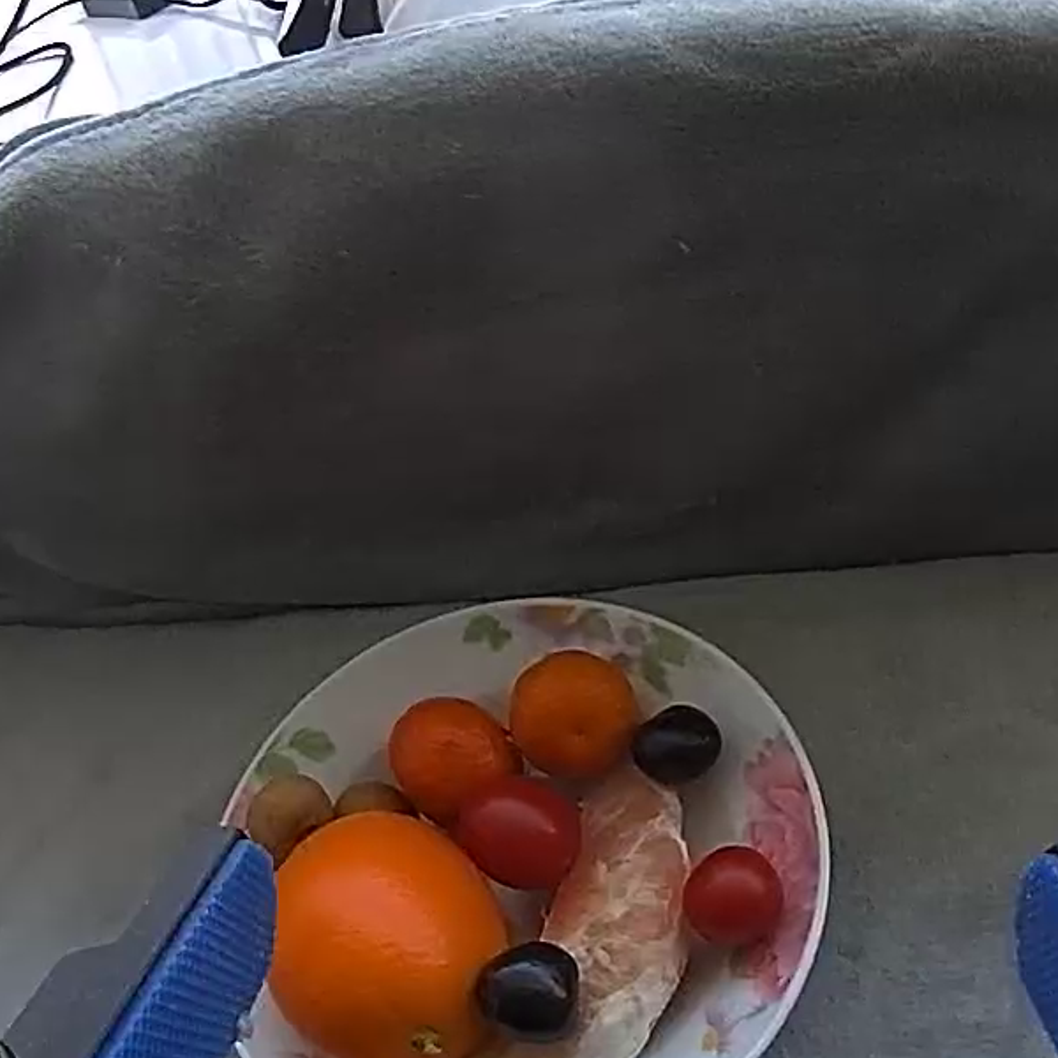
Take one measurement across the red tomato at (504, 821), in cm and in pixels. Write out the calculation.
Physical size ≈ 3.3 cm
Opposite edges: (467, 799), (571, 861)
Size in the image = √((571 - 467)² + (861 - 799)²) = 121 px
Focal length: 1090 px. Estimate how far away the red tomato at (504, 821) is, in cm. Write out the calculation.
Distance = focal length · physical size / size in the image = 1090 · 3.3 / 121 = 29.7 cm
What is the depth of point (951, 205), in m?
0.26
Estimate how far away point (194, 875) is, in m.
0.10
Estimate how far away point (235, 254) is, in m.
0.27
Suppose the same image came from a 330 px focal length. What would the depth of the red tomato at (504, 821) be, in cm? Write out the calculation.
Distance = focal length · physical size / size in the image = 330 · 3.3 / 121 = 9.0 cm
